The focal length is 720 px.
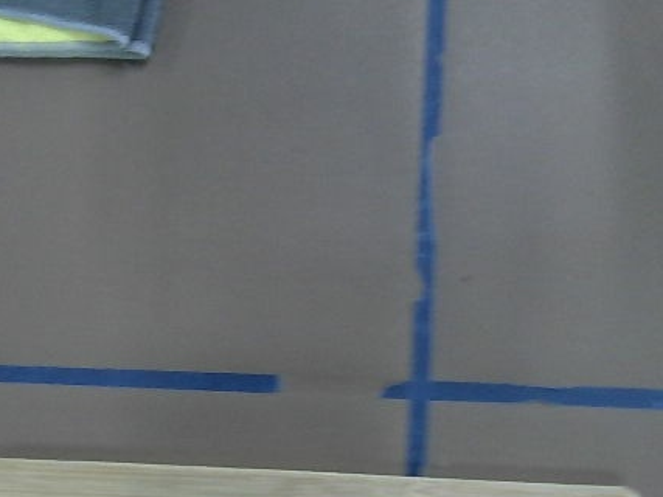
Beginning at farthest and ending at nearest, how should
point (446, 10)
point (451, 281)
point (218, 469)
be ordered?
point (446, 10) → point (451, 281) → point (218, 469)

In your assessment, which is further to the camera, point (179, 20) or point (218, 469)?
point (179, 20)

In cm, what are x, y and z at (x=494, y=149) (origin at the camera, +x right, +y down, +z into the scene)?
(8.4, -5.1, 38.5)

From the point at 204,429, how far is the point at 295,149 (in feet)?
0.516

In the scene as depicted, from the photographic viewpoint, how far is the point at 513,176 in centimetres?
38.2

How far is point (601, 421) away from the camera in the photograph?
35.8 centimetres

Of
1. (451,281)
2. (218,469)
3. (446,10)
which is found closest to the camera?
(218,469)

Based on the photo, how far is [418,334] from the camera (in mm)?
371

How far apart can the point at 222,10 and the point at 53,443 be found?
0.257m

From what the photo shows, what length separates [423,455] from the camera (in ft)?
1.181

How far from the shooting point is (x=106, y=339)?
0.381m

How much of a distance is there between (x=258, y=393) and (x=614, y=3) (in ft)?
0.898

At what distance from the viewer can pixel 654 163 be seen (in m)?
0.378

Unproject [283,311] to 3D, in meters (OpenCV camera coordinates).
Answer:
(-0.025, 0.033, 0.378)

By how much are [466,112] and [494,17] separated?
0.175 feet

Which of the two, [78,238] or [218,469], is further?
[78,238]

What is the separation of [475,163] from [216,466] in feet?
0.681

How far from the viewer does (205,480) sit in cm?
34.9

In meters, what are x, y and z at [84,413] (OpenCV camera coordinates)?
(-0.133, 0.089, 0.374)

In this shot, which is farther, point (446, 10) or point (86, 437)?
point (446, 10)

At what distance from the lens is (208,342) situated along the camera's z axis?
377mm

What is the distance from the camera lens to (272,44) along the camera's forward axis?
0.403 metres

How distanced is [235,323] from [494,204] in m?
0.148
